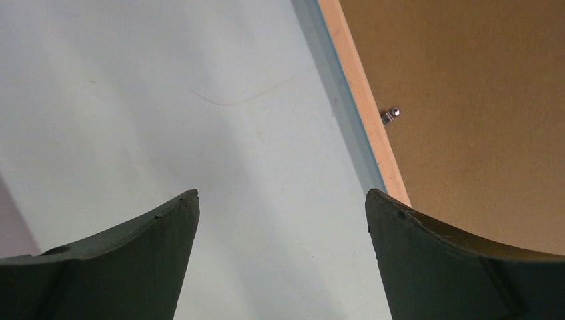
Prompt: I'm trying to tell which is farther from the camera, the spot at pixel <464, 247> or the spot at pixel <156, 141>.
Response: The spot at pixel <156, 141>

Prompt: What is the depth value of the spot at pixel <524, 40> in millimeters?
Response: About 204mm

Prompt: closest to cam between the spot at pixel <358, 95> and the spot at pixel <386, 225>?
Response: The spot at pixel <386, 225>

